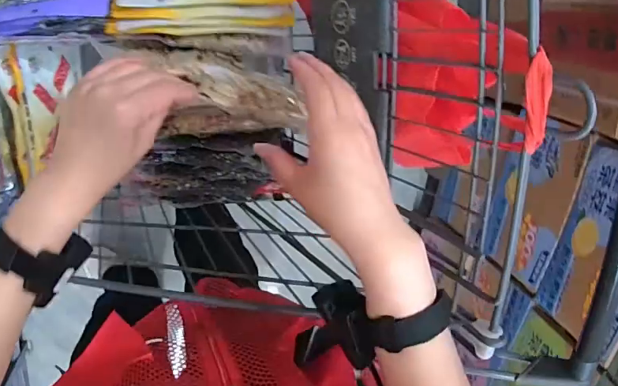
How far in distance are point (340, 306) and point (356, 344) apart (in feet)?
0.103

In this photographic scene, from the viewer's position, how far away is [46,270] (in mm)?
324

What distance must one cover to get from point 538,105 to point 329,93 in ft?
0.504

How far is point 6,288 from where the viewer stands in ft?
0.928

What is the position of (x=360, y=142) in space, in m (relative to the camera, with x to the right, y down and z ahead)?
(0.037, -0.035, 0.343)

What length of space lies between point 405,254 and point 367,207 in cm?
4.1

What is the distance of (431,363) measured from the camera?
1.044 feet

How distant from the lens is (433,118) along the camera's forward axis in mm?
524

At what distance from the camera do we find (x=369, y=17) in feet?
1.640

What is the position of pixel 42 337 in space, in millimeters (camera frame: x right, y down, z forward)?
(-815, 450, 1295)

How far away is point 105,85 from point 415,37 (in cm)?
30.2

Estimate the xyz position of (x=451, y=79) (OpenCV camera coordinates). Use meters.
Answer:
(0.154, -0.119, 0.493)

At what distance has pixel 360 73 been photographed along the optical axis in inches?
20.71

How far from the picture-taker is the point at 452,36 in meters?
0.443

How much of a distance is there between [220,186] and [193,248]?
0.612 m

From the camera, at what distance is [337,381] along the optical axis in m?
0.472

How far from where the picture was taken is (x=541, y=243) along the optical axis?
0.849 metres
